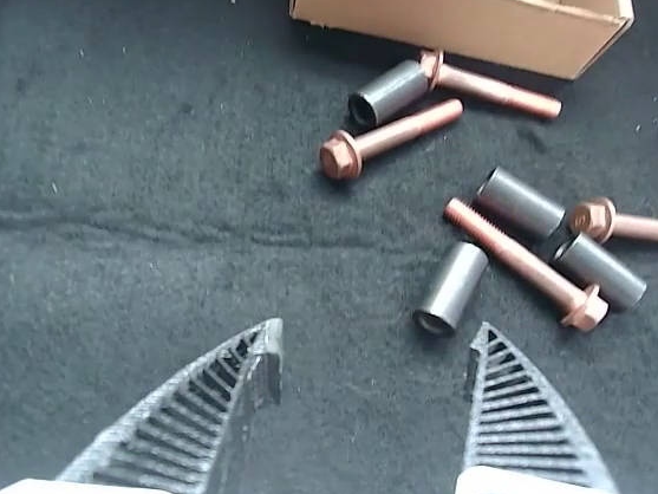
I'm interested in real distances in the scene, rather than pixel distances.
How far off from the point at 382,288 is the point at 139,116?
120mm

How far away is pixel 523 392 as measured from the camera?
99mm

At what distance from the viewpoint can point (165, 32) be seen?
0.237 meters

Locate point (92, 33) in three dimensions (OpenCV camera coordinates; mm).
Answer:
(-101, -91, 230)

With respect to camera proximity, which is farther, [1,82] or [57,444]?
[1,82]

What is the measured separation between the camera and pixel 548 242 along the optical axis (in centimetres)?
22.8

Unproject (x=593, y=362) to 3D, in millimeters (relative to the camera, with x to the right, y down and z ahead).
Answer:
(104, 45, 210)

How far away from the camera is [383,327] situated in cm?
20.1

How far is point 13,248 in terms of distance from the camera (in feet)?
0.620

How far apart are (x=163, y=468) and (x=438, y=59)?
210 millimetres

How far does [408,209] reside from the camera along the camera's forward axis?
0.733ft

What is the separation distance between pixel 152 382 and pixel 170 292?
3.2 cm

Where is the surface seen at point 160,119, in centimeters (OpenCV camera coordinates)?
(-6.9, -5.2, 21.9)

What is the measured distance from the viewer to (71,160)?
20.6 cm

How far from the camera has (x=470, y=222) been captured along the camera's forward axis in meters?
0.219

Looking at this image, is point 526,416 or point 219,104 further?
point 219,104

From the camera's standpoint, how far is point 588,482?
8.0 cm

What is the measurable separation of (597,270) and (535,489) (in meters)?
0.160

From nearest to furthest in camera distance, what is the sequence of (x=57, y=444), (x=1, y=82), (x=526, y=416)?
1. (x=526, y=416)
2. (x=57, y=444)
3. (x=1, y=82)

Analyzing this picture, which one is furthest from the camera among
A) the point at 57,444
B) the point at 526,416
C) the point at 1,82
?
the point at 1,82

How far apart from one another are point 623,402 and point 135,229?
19.7cm

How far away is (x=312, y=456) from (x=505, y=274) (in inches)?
4.16
